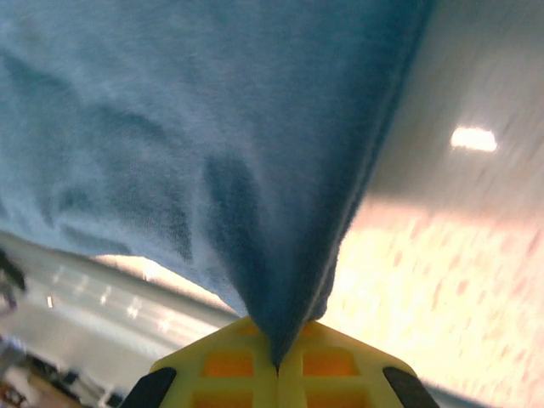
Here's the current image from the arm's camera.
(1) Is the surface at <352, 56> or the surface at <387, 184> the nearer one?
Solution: surface at <352, 56>
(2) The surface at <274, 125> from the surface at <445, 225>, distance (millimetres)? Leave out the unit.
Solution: 60
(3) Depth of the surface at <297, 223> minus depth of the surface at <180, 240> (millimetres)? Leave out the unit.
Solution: -30
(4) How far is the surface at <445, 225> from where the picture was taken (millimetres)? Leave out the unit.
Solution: 101
